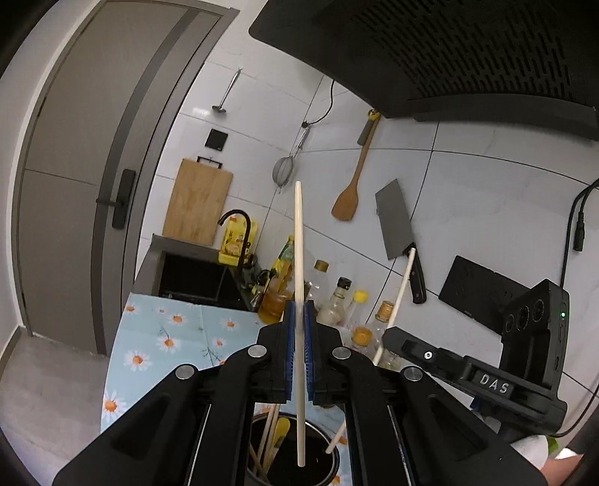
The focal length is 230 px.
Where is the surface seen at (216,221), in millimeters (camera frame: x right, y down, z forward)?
(-398, -135, 1037)

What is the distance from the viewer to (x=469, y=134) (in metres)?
0.356

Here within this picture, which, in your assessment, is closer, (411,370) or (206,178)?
(411,370)

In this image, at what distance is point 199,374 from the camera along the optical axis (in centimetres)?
6.6

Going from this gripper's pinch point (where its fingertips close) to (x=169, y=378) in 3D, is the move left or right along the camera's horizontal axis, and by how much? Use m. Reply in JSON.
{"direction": "left", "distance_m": 0.044}

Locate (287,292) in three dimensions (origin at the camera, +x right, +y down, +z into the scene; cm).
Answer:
(-3.9, 12.5, 68.0)

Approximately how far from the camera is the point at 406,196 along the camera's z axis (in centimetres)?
48.8

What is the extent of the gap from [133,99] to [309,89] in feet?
2.928

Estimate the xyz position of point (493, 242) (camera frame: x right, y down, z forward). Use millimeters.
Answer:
(338, -14, 302)

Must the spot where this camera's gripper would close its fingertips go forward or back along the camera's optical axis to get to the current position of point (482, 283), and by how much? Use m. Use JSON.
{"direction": "forward", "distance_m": 0.174}

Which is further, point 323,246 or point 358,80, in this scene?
point 323,246

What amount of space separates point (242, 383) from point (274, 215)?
1040mm

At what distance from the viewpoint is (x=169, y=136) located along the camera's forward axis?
2.690 ft

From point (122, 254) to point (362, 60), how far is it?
121.5 centimetres

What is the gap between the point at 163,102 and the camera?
0.752m

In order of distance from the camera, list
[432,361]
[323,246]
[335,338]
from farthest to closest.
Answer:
1. [323,246]
2. [432,361]
3. [335,338]

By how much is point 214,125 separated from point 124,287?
924 millimetres

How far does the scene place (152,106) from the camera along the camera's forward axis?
73.6cm

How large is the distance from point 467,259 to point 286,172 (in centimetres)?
81.3

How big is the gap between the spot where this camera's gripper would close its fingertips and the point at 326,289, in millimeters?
473

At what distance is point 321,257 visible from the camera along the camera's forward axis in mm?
713

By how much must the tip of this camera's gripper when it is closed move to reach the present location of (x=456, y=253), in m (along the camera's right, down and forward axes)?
(0.292, -0.028, 0.234)

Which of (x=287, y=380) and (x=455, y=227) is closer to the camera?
(x=287, y=380)

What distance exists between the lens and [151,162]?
827mm

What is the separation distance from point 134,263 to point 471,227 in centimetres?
128.5

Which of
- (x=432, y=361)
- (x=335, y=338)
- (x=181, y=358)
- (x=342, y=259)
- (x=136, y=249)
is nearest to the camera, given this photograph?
(x=335, y=338)

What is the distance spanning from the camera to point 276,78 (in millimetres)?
923
